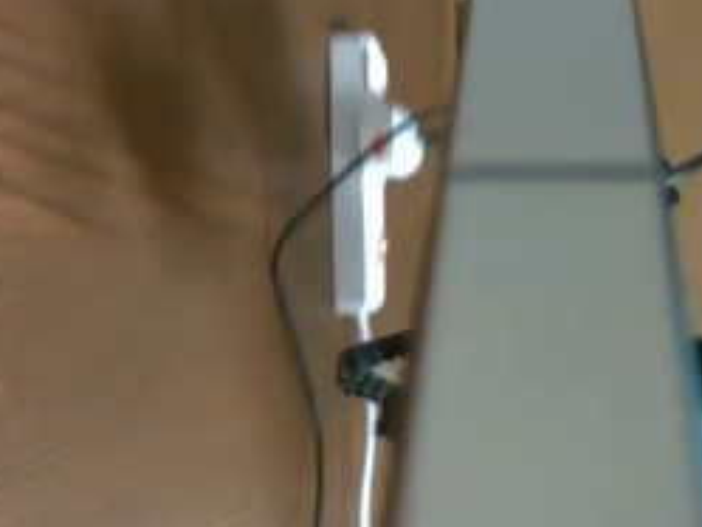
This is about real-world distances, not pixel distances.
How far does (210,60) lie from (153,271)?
5.16 inches

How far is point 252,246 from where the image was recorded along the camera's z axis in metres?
0.585

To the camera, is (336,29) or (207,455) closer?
(207,455)

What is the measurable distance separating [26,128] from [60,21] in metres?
0.050

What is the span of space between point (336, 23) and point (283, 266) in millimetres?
231

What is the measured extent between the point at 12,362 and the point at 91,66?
0.421 ft

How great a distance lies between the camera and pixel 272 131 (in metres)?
0.616

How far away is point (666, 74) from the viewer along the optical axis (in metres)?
1.036

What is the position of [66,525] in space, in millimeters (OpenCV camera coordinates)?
(-108, 103, 404)

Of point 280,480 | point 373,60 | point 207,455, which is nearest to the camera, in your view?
point 207,455

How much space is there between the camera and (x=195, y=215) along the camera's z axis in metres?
0.510

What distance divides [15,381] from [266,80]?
0.951 feet

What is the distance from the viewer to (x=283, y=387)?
63.0 cm

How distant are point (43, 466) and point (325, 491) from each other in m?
0.347

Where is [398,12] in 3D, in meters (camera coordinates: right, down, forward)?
(0.051, -0.261, 0.955)

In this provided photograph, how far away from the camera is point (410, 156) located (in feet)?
2.425

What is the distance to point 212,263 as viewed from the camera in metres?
0.533

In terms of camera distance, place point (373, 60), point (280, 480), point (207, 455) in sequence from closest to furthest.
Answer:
point (207, 455) → point (280, 480) → point (373, 60)

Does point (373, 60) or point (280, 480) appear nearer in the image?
point (280, 480)

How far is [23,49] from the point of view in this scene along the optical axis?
37.6cm

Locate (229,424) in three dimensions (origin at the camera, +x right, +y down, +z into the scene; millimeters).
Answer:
(-64, 90, 552)

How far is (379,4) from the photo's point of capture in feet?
2.887

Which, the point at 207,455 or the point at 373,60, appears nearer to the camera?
the point at 207,455
